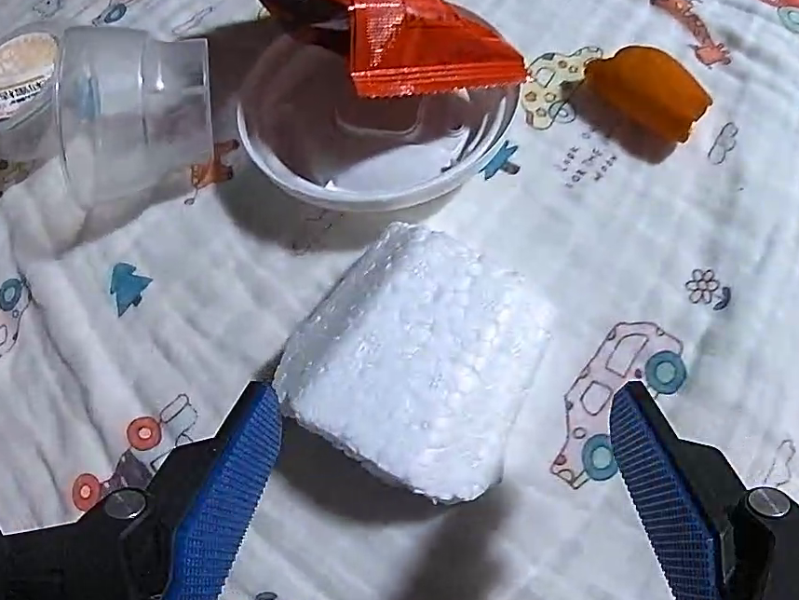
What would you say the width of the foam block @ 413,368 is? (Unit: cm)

Roughly 5.7 centimeters

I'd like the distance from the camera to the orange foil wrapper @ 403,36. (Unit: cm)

Roughly 15.2 centimeters

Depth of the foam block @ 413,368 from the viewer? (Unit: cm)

Roughly 12.5 centimeters

